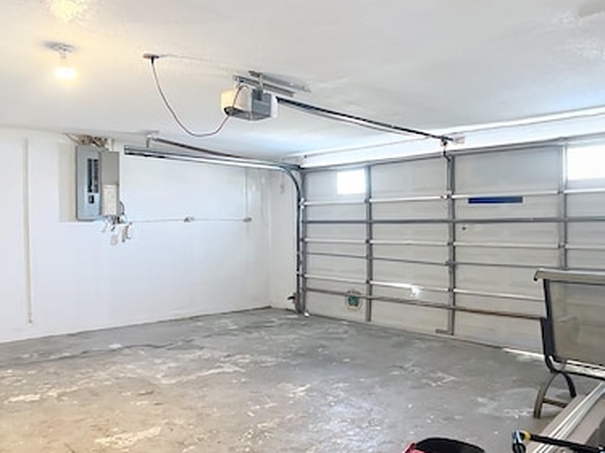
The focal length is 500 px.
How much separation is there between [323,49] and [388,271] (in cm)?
409

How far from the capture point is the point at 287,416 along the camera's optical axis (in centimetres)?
339

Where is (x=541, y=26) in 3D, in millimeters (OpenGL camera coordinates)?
(1259, 1058, -2635)

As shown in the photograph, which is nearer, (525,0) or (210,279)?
(525,0)

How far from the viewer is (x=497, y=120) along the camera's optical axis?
5.02m

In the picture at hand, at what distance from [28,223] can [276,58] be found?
398cm

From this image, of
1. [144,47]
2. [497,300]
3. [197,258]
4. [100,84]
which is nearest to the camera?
[144,47]

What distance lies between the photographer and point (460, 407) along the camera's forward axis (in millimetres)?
3567

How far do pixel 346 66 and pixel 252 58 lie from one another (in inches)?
24.6

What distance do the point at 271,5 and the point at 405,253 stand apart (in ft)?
14.7

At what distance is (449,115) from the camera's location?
15.7 ft

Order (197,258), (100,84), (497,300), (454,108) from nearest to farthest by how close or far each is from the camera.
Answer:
(100,84)
(454,108)
(497,300)
(197,258)

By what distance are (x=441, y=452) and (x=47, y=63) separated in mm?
3209

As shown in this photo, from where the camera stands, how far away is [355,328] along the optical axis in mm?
6437

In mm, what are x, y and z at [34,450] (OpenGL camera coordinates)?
(-1508, -1258, -2873)

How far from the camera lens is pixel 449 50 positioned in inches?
118

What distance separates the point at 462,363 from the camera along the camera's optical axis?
474 centimetres

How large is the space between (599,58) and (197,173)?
5.24 m

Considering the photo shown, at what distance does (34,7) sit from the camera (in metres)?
2.34

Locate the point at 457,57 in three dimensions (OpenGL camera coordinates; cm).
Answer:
(97, 106, -313)

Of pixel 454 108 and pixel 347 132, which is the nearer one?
pixel 454 108

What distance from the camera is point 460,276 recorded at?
5827 mm

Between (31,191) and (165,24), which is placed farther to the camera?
(31,191)
